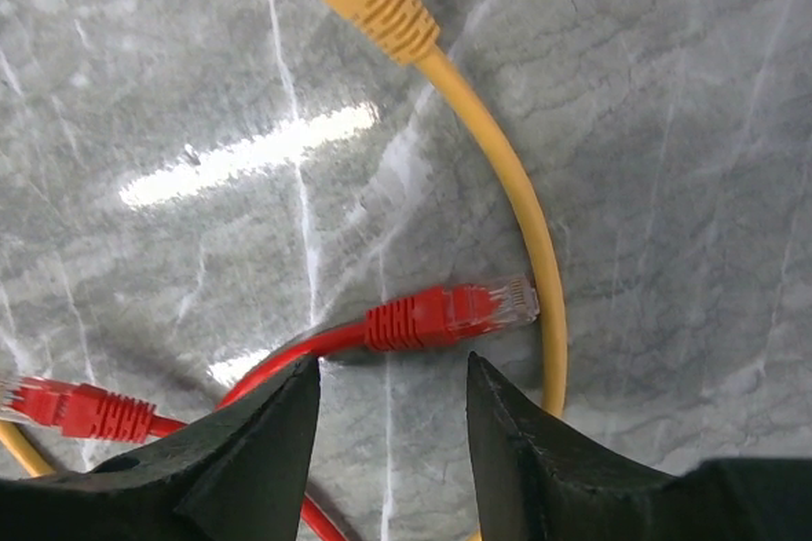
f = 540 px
Say how far the tool tip is from the red plug at (434,318). (in centimetres) -> 2
